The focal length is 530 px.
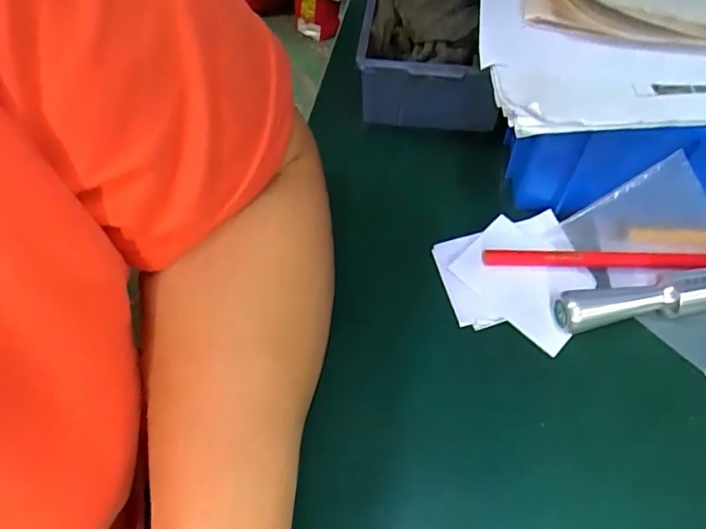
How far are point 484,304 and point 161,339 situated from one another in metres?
0.161

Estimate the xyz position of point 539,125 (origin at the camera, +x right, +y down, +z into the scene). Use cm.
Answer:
(8.4, -6.2, 23.1)

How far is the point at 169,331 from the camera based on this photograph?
0.216 meters

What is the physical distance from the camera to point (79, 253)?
0.549ft

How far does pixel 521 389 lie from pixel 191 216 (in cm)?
17.8

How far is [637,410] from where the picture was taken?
25.1 cm

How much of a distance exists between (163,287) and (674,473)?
9.68 inches

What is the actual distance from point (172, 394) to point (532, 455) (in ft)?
0.545

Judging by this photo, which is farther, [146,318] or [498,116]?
[498,116]

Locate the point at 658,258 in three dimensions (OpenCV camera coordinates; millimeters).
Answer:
(173, -4, 287)

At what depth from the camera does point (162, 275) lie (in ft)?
0.727

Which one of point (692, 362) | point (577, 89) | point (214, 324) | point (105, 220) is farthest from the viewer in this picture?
point (692, 362)

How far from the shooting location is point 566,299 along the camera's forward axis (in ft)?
0.869

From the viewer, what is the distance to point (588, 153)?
26.6cm

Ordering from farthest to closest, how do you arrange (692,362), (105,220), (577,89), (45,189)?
(692,362) → (577,89) → (105,220) → (45,189)

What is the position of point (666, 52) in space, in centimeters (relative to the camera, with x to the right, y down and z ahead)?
(15.4, -10.4, 24.7)

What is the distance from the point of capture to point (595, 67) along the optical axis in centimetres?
24.6

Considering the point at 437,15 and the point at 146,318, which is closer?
the point at 146,318

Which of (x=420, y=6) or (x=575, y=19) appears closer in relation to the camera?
(x=575, y=19)

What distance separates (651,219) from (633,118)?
0.084m

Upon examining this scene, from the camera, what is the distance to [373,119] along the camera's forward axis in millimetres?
366

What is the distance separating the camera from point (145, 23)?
157mm

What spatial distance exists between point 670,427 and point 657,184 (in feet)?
0.410
